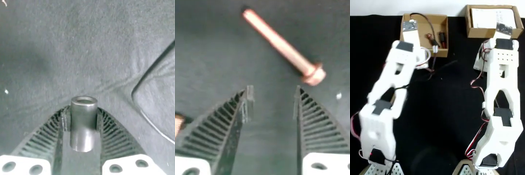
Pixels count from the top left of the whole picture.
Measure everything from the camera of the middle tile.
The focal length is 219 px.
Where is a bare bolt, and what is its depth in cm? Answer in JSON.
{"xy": [281, 47], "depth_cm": 16.4}
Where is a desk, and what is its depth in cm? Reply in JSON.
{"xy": [187, 47], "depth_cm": 16.4}
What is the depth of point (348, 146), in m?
0.086
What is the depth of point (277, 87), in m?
0.176
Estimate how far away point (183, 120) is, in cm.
17.1
